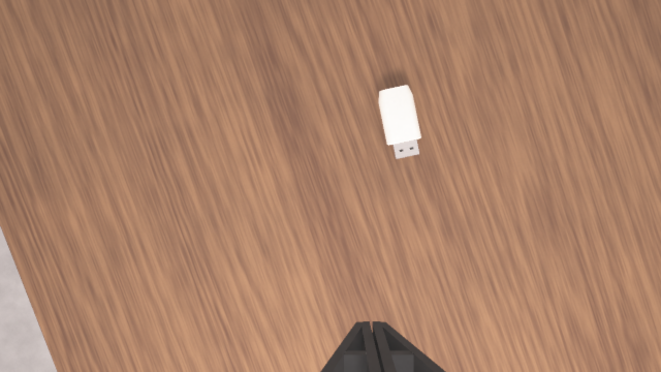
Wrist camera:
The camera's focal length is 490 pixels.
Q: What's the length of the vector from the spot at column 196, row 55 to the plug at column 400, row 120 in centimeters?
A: 12.7 cm.
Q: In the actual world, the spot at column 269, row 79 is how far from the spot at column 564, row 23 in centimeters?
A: 17.8 cm.
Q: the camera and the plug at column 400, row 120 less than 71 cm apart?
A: Yes.
